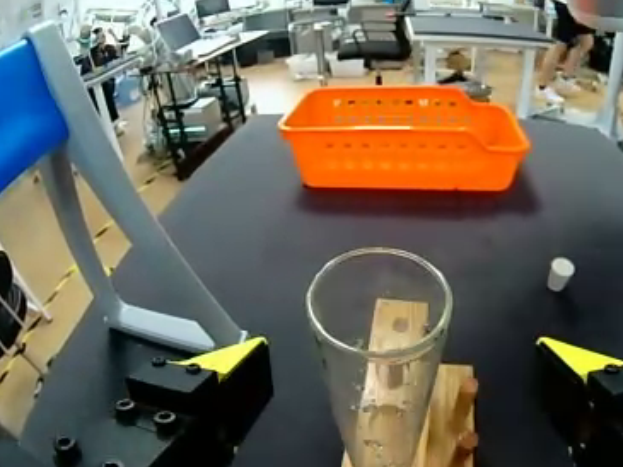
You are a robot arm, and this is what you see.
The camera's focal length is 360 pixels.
1. Checking: how far is the surface at (214, 309) from the surface at (132, 186)?
Roughly 0.107 meters
2. Of the surface at (192, 355) and the surface at (349, 72), which has the smaller depth?
The surface at (192, 355)
3. Is the surface at (548, 135) more in the foreground than the surface at (132, 186)? Reply YES or NO.
NO
4. Identify the one closer to the camera: the surface at (311, 459) or the surface at (214, 309).
The surface at (311, 459)
5. is the surface at (526, 377) closer than 0.55 meters to the camera
Reply YES or NO.
YES
